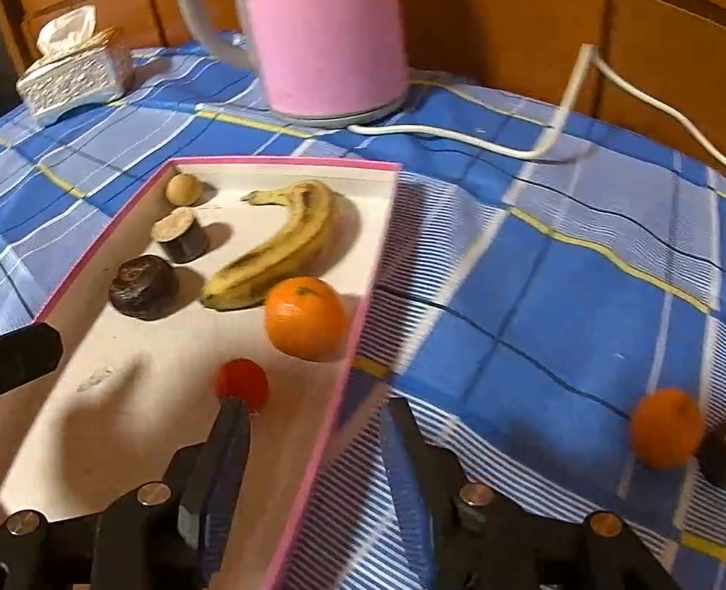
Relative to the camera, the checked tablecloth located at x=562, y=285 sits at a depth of 0.252 metres.
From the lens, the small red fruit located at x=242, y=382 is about 0.191 metres away.
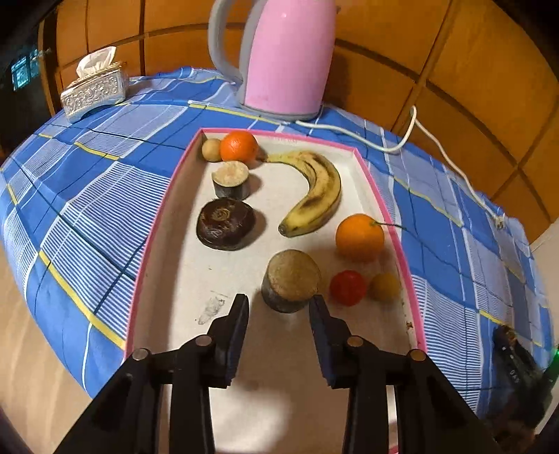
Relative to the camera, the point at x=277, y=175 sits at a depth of 0.217 metres.
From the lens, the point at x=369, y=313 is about 0.150 metres away.
